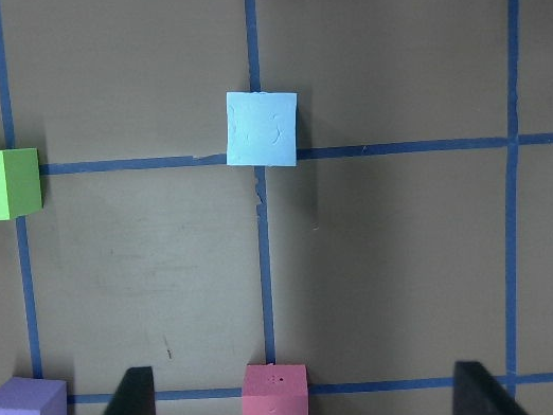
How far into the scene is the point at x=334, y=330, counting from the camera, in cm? 49.1 centimetres
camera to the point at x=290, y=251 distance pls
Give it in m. 0.480 metres
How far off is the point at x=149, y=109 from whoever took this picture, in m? 0.462 metres
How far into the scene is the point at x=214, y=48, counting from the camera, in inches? 17.9 inches
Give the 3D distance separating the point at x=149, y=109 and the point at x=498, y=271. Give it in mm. 369 millimetres
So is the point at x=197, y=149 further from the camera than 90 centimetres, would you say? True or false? false
